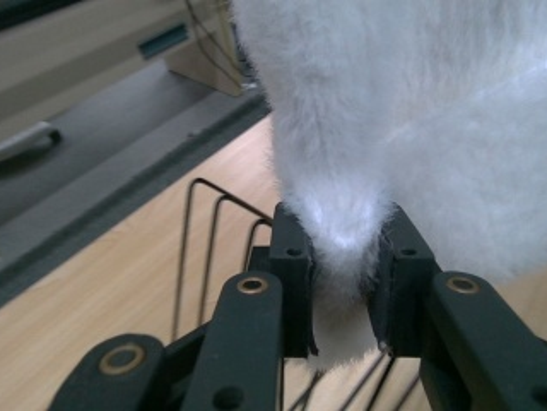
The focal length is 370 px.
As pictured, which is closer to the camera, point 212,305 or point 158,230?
point 212,305

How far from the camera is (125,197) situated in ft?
4.602

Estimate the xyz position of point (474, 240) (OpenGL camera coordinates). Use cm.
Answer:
(6.7, -1.2, -11.9)

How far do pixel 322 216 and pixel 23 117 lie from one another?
139.6 cm

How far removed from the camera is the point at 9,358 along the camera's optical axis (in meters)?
0.372

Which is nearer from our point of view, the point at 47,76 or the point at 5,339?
the point at 5,339

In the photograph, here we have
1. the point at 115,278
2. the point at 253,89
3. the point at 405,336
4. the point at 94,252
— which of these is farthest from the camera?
the point at 253,89

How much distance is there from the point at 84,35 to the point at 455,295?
1.446 meters

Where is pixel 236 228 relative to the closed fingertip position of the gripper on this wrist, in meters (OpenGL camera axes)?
(-0.059, -0.020, -0.328)

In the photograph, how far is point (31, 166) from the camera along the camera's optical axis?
161.8cm

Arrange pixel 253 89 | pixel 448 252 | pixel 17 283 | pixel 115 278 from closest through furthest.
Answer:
pixel 448 252 → pixel 115 278 → pixel 17 283 → pixel 253 89

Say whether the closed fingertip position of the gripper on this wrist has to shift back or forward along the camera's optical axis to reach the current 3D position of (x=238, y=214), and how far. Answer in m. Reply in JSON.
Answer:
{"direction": "forward", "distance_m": 0.343}

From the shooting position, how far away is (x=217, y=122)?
1.656 m

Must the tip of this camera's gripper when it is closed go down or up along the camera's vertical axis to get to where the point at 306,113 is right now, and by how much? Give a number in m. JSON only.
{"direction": "up", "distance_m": 0.028}

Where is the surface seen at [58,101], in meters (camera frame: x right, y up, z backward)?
(-0.704, 0.341, -1.262)

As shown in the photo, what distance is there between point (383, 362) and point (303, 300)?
0.913ft

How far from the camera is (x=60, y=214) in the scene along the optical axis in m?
1.388

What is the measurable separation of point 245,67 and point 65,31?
772 millimetres

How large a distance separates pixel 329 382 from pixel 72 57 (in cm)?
131.4

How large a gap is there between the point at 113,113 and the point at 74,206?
1.954 ft

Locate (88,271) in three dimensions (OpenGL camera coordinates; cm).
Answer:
(-20.8, -7.4, -43.1)

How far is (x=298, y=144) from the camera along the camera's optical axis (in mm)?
85

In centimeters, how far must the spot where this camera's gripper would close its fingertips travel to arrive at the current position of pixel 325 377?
24.4

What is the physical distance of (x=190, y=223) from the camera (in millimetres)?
457

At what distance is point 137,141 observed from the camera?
1.631 metres

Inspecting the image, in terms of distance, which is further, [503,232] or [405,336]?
[503,232]

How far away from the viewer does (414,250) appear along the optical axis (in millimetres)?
74
